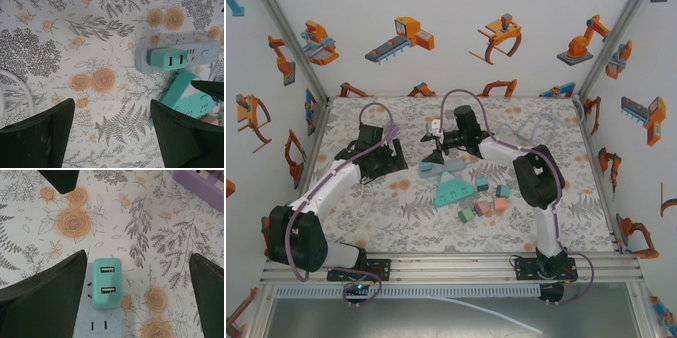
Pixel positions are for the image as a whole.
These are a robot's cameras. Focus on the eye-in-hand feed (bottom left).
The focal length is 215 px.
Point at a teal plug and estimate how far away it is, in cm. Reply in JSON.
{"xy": [104, 285], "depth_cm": 18.4}
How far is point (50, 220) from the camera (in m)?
0.273
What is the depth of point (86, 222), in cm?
28.3
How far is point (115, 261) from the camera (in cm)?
19.5
